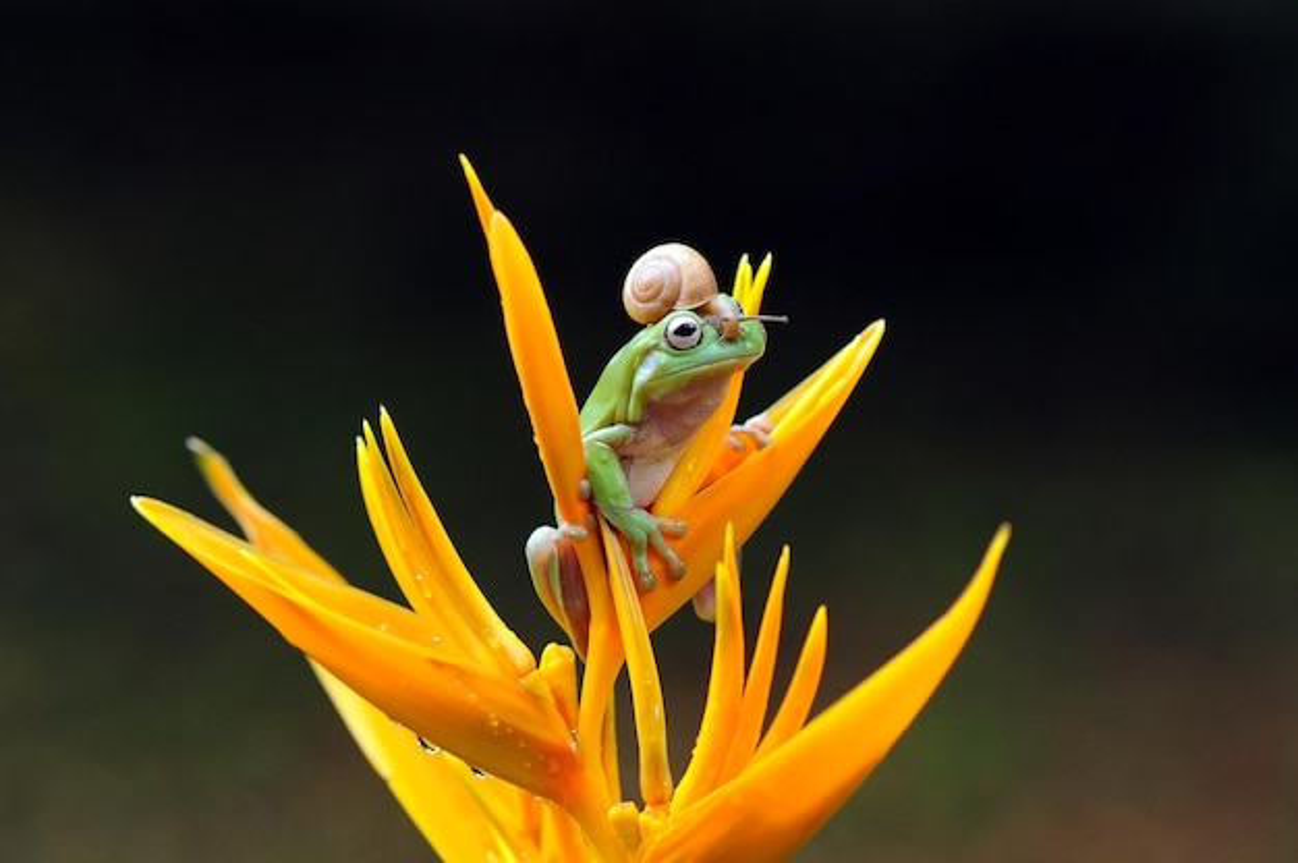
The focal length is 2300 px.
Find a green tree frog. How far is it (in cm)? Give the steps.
Location: (647, 432)
Edge pixels: (560, 602), (726, 295)
Apparent size = √((726 - 560)² + (602 - 295)²) = 349 px
Actual size ≈ 6.0 cm
Depth = focal length × actual size / apparent size = 2300 × 6.0 / 349 = 39.5 cm
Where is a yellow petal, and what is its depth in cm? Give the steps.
Location: (392, 660)
Edge pixels: (135, 503), (583, 789)
Apparent size = √((583 - 135)² + (789 - 503)²) = 532 px
Actual size ≈ 8.8 cm
Depth = focal length × actual size / apparent size = 2300 × 8.8 / 532 = 38.0 cm
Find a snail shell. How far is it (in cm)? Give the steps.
Location: (668, 283)
Edge pixels: (623, 299), (710, 268)
Apparent size = √((710 - 623)² + (299 - 268)²) = 92 px
Actual size ≈ 1.6 cm
Depth = focal length × actual size / apparent size = 2300 × 1.6 / 92 = 40.0 cm
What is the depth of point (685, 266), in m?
0.392
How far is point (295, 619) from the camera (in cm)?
36.9
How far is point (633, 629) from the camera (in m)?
0.391
